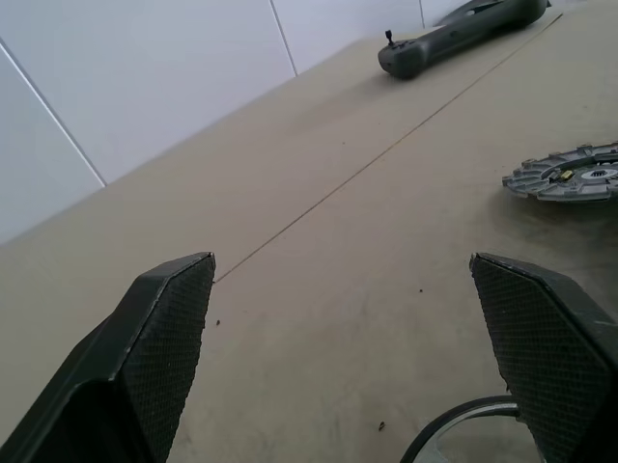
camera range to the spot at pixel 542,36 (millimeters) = 425
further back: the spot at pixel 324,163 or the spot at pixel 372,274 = spot at pixel 324,163
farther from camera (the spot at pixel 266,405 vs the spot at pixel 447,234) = spot at pixel 447,234
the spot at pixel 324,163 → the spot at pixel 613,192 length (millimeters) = 218
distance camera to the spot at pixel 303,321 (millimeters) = 197
